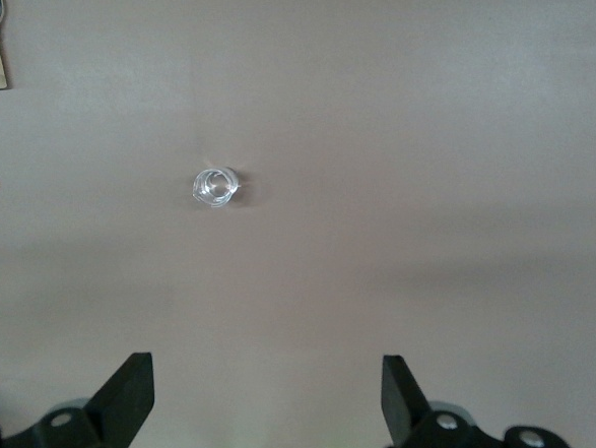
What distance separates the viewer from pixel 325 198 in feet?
1.797

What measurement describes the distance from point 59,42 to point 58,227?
0.251 m

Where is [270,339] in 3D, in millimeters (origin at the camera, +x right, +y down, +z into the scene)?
(-42, 177, 600)

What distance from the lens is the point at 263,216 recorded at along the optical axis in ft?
1.822

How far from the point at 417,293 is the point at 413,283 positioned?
0.052ft

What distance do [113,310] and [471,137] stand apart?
1.882 ft

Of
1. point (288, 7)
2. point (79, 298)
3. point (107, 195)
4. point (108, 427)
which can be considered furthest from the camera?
point (79, 298)

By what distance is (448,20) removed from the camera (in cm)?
49.1

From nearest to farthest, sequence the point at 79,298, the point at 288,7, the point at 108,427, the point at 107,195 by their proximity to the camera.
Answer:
the point at 108,427, the point at 288,7, the point at 107,195, the point at 79,298

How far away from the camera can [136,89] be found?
518 mm

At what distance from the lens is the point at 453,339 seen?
595 mm

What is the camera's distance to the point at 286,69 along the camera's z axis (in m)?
0.509

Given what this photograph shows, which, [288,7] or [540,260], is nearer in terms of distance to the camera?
[288,7]

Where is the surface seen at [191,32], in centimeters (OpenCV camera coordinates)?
(-13.7, -24.7, 50.0)

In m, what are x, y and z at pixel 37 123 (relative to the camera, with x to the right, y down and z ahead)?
(-0.357, -0.137, 0.530)

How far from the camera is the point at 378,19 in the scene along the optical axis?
0.493 meters

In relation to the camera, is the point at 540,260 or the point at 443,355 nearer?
the point at 540,260

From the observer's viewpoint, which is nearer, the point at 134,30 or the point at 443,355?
the point at 134,30

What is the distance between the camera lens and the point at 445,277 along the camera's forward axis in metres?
0.572

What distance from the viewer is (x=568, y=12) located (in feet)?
1.597

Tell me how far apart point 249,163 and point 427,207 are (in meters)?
0.255

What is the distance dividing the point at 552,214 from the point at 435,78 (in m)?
0.254

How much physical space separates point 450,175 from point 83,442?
0.526 metres
